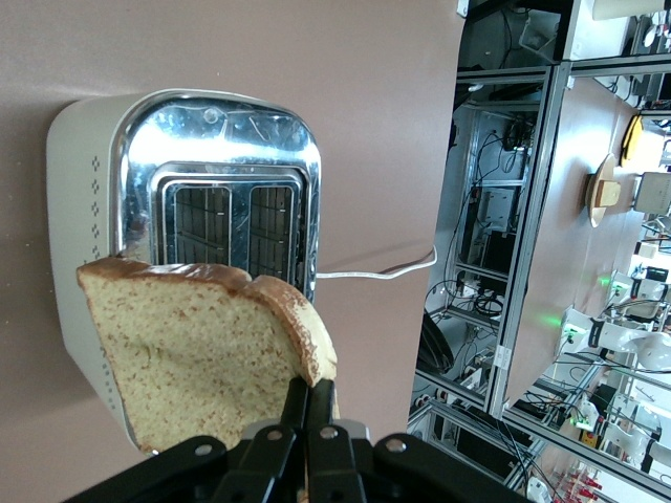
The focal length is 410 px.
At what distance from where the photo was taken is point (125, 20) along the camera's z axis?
34.9 cm

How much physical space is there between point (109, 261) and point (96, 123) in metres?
0.10

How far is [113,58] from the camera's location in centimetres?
34.9

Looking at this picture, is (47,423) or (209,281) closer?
(209,281)

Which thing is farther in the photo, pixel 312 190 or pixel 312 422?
pixel 312 190

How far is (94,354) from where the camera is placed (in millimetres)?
284

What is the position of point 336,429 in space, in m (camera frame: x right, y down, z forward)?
(-0.001, 0.051, 0.118)

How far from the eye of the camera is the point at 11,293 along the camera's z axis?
0.33 meters

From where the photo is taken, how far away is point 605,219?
6.545 feet

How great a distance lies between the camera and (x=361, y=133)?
0.60m

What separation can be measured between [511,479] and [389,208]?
2071 millimetres

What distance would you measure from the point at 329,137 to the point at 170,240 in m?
0.36

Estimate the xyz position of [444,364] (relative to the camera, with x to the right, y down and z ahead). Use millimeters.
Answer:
(455, 477, 1739)

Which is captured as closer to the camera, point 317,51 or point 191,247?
point 191,247

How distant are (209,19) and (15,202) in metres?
0.25

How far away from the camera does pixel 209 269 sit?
0.18 meters

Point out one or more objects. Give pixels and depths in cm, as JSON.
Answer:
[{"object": "bread slice", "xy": [200, 351], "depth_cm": 18.2}]

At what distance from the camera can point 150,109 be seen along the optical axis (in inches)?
8.61
